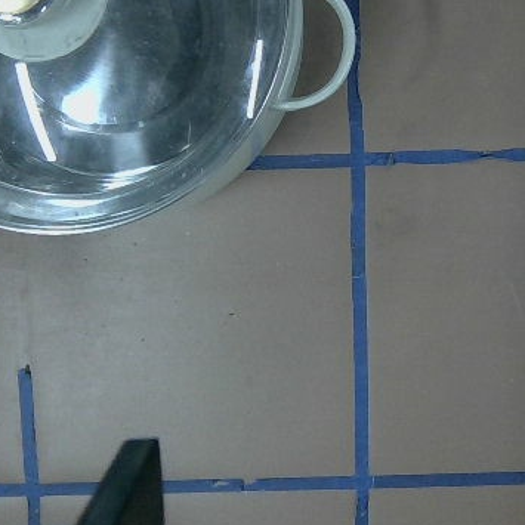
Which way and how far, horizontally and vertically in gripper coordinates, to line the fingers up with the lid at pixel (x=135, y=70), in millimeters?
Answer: It's 124 millimeters left and 112 millimeters up in the gripper's frame.
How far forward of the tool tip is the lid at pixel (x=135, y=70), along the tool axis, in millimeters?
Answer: Something like 269 millimeters.
